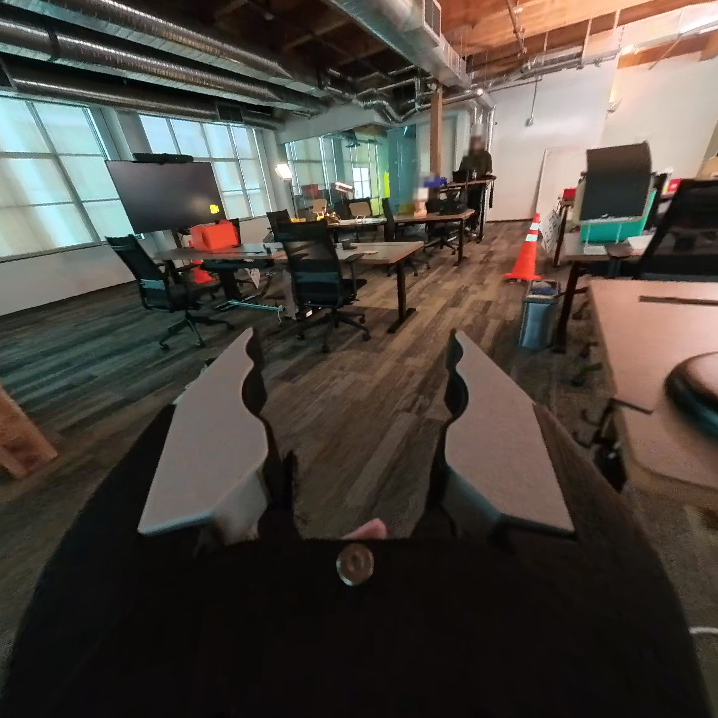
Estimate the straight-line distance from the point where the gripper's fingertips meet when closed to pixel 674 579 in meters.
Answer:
1.420

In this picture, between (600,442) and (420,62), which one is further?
(420,62)

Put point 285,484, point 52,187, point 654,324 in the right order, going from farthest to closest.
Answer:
1. point 52,187
2. point 285,484
3. point 654,324

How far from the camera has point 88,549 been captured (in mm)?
55

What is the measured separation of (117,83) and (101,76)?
7.60 inches

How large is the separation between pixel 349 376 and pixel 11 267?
5.905m

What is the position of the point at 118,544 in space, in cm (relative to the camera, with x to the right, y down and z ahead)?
(-4.5, 3.5, 5.6)

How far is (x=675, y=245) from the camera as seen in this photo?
1.260 meters

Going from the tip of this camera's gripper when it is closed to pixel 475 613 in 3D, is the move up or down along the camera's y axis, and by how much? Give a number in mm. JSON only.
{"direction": "down", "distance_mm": 53}

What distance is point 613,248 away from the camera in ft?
5.101

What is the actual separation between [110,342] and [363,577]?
4.137m

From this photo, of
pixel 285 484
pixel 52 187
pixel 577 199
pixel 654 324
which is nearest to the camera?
pixel 654 324

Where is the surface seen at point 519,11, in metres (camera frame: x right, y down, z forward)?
(2.363, -5.119, 4.432)

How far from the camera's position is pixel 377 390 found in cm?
195.0

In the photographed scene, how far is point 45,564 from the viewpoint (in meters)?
1.172

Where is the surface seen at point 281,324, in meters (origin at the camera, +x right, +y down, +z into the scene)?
(-0.812, -0.358, 3.153)

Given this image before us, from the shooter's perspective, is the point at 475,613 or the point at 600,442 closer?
the point at 475,613

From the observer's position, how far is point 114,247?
2.500 meters

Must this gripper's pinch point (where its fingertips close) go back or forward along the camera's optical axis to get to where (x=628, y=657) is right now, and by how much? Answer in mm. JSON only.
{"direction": "back", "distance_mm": 109}

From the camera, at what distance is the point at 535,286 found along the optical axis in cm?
223.9

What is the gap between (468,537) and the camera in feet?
0.232

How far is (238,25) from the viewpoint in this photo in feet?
13.774

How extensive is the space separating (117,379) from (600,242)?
364.6 cm

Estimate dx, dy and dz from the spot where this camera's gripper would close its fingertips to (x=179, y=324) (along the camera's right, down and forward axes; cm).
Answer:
(-176.3, -32.1, 281.0)

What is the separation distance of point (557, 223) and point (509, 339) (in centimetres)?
245.0

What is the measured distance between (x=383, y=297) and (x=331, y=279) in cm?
140.3

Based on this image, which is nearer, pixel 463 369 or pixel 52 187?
pixel 463 369
